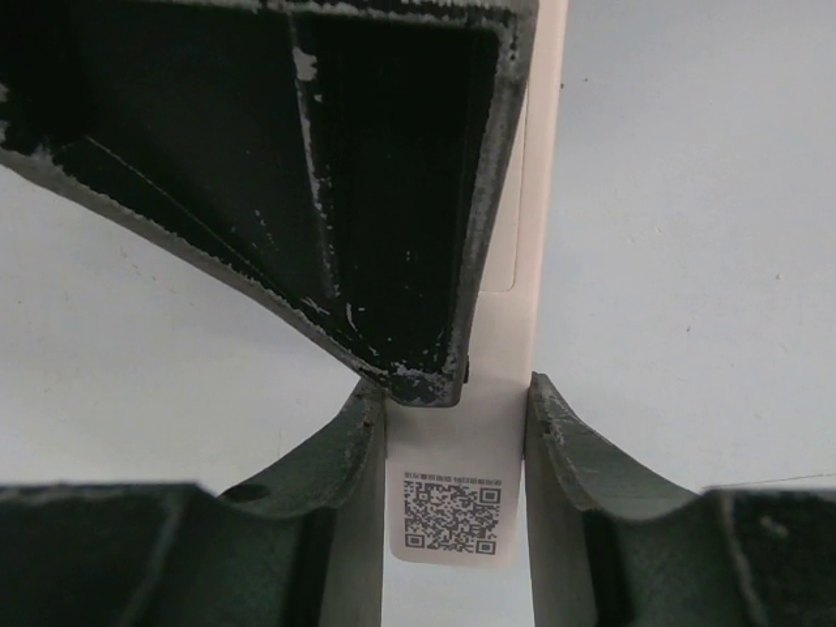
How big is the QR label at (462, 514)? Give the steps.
Physical span ≈ 2.4 cm
Edges: (405, 509), (498, 518)
Span in pixels = √((498 - 405)² + (518 - 509)²) = 93 px
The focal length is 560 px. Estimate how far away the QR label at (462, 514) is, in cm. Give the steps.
Distance from the camera = focal length · physical span / span in pixels = 560 · 2.4 / 93 = 14.5 cm
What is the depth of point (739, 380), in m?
0.265
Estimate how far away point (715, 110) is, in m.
0.252
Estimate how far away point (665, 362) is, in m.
0.273
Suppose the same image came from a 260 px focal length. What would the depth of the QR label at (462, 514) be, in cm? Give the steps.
Distance from the camera = focal length · physical span / span in pixels = 260 · 2.4 / 93 = 6.7 cm
